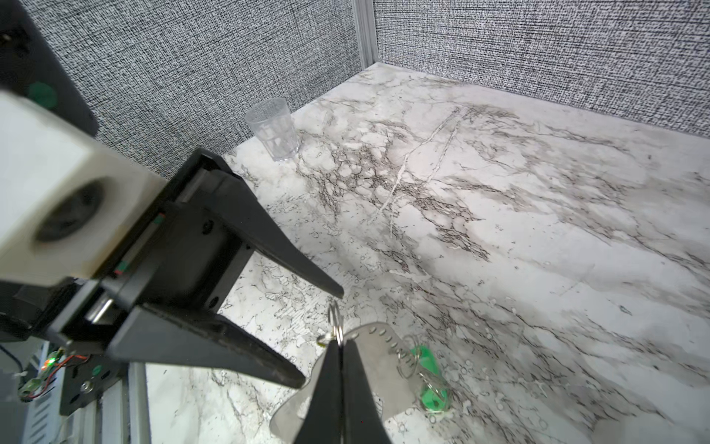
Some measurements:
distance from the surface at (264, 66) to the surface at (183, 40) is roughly 17.3 cm
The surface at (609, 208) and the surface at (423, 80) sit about 42.8 cm from each other.
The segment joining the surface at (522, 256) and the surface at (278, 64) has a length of 65.4 cm.
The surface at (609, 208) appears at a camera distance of 28.7 cm.
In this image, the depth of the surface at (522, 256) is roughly 27.6 cm.
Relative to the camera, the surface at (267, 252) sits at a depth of 12.7 cm.
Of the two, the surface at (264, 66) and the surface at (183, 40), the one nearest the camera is the surface at (183, 40).
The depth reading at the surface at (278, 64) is 63.8 cm.
